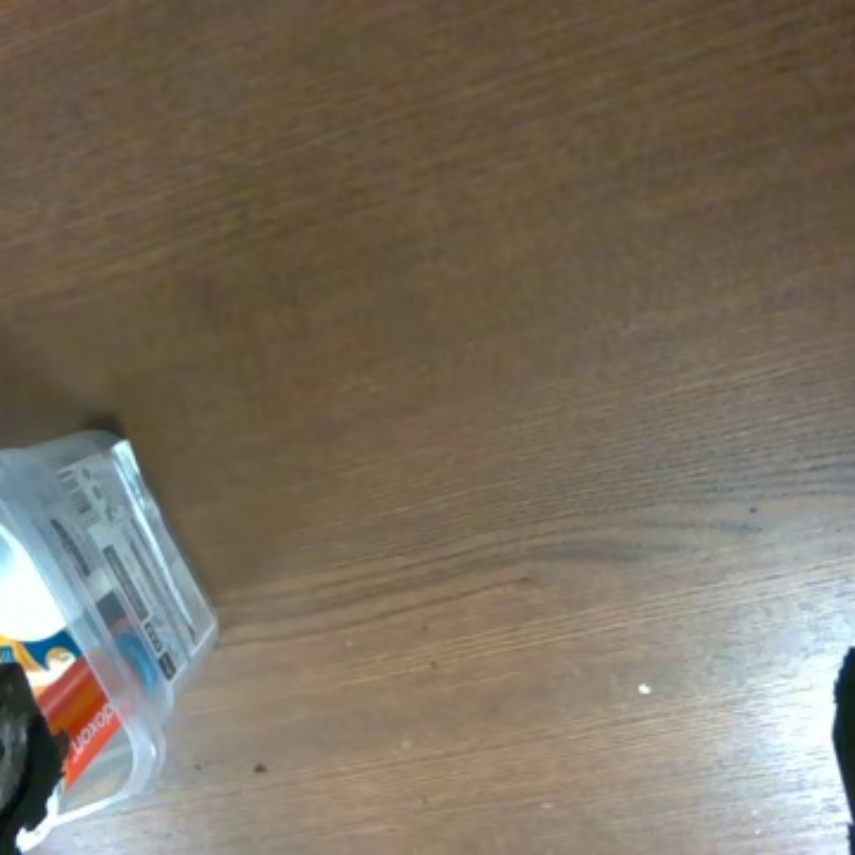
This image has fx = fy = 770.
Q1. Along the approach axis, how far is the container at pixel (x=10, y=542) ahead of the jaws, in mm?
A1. about 134 mm

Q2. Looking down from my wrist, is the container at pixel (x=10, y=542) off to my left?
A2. yes

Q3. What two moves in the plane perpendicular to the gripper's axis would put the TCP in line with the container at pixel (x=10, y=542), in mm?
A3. left: 127 mm and down: 65 mm

